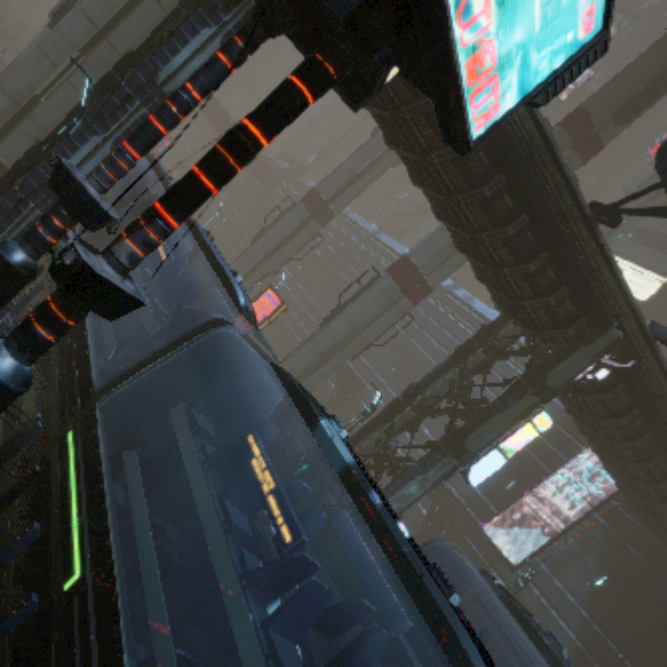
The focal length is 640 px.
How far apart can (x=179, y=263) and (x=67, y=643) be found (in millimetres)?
11798

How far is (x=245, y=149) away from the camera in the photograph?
4714 millimetres

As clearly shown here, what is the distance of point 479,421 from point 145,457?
12304 millimetres

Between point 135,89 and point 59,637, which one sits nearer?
point 59,637

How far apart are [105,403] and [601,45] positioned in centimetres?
841

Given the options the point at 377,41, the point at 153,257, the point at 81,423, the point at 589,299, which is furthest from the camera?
the point at 589,299

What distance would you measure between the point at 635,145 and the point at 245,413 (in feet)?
257

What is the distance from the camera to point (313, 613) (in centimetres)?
685

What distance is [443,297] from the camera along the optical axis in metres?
45.8

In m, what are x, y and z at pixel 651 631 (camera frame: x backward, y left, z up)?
(-27.20, -11.68, -11.35)

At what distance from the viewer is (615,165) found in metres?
78.8

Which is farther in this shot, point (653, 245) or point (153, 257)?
point (653, 245)

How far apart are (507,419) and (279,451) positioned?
1092 centimetres

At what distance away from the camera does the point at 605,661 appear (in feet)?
88.8

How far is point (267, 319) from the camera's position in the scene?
31.6 meters

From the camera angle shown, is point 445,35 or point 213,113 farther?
point 213,113

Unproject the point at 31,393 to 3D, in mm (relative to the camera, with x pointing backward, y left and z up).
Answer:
(-12886, 6553, -1308)

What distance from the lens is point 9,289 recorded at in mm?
6645

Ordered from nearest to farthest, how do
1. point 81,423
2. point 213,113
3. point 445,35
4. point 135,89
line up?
point 445,35 < point 81,423 < point 135,89 < point 213,113

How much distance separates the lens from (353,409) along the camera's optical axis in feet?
141

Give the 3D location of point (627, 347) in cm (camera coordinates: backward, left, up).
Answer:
(-2117, -849, -41)

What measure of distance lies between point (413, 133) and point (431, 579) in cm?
1106

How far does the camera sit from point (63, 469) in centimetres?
976
